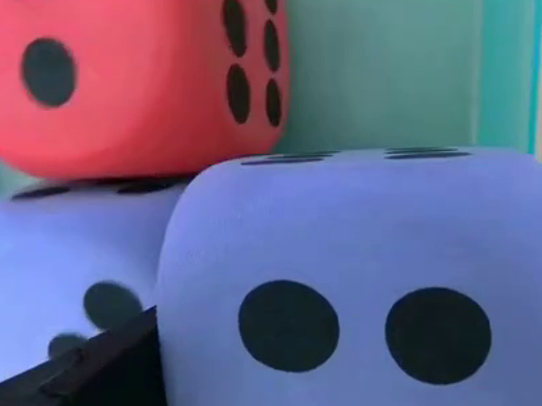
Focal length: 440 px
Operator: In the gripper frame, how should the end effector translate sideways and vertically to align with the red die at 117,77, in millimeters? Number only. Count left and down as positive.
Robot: [+62, -54]
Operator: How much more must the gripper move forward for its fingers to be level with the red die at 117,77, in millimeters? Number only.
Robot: 21
